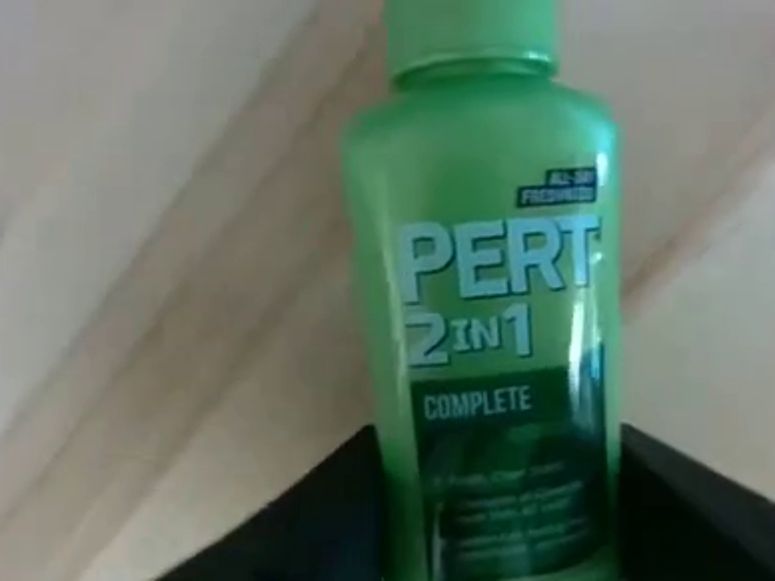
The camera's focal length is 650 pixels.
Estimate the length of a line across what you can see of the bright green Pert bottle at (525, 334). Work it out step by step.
Real size ≈ 3.3 cm
Edges: (368, 336), (618, 333)
Size in the image = sqrt((618 - 368)^2 + (336 - 333)^2) = 250 px
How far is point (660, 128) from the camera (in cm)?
10.0
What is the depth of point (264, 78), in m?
0.097
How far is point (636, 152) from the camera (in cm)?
10.1
